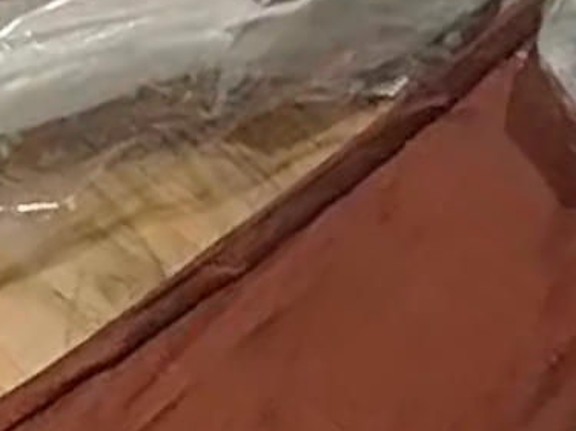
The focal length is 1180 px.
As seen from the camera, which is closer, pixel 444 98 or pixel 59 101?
pixel 59 101

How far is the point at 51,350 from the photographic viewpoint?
45.6cm

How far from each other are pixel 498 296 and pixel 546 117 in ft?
0.29

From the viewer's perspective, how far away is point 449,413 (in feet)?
1.55

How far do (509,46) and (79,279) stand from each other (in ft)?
0.71

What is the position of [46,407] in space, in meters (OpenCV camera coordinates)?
(-0.092, 0.073, 0.446)

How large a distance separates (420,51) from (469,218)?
0.08 metres

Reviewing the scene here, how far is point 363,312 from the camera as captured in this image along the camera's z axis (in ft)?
1.58

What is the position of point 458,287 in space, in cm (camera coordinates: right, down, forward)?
(6.9, 2.9, 49.2)

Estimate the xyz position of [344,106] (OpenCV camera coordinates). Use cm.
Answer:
(2.4, -4.7, 51.4)

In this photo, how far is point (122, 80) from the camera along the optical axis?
1.459 ft

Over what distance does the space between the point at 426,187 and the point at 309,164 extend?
0.05m

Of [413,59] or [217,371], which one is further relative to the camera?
[413,59]

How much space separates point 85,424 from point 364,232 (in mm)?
138

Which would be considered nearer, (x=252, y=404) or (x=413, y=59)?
(x=252, y=404)

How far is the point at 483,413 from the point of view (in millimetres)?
474

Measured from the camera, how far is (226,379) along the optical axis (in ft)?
1.51

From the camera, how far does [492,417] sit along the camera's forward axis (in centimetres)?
47.4

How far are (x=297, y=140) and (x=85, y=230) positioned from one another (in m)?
0.10

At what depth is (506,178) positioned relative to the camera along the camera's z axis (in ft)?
1.68

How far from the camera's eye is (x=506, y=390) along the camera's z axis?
1.571 ft
